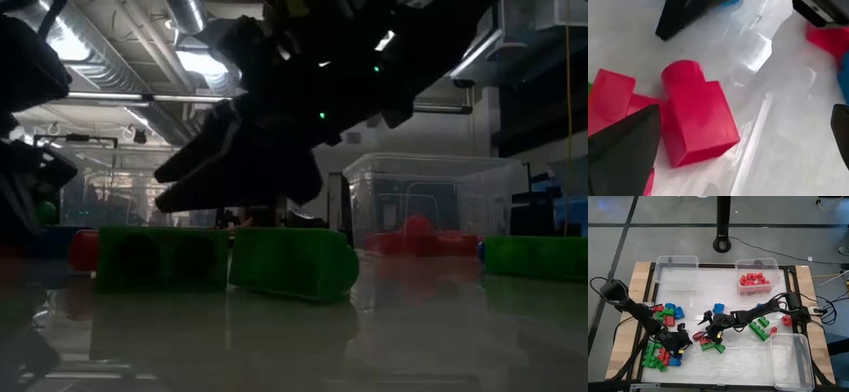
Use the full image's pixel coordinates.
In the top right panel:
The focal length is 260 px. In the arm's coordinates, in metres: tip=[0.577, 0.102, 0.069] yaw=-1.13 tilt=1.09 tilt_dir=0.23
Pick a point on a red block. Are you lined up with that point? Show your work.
Red block: pixel (694, 112)
Where the gripper would land if lowered straight down: (716, 152)
Offset right in the picture ≈ -0.015 m
Offset up in the picture ≈ 0.017 m
Picture right, in the arm's axes = (cos(yaw), sin(yaw)) = (cos(-1.13), sin(-1.13)) = (0.427, -0.904)
Picture up, in the arm's axes = (-sin(yaw), cos(yaw)) = (0.904, 0.427)
Move = offset right × picture right + offset up × picture up = -0.015 × (0.427, -0.904) + 0.017 × (0.904, 0.427) = (0.009, 0.021) m
New position = tip + move = (0.577, 0.102) + (0.009, 0.021) = (0.586, 0.123) m
Distance to move = √(0.009² + 0.021²) = 0.023 m
Lined up (within 0.02 m)? 0.023 ≥ 0.02, so no
